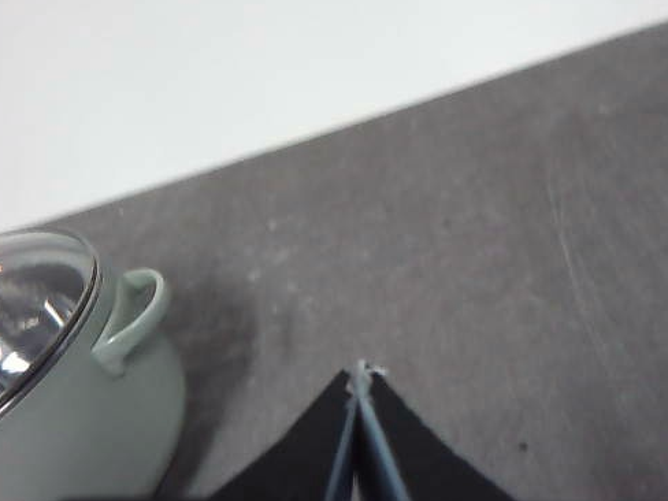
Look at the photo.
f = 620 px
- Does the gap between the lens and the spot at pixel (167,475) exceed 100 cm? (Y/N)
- N
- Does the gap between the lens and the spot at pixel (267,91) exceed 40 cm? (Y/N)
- Y
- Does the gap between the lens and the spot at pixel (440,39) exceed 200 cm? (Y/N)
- N
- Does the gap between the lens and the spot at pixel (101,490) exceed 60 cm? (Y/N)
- N
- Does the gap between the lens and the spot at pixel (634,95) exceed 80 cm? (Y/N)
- N
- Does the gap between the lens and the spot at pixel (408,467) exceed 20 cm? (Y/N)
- N
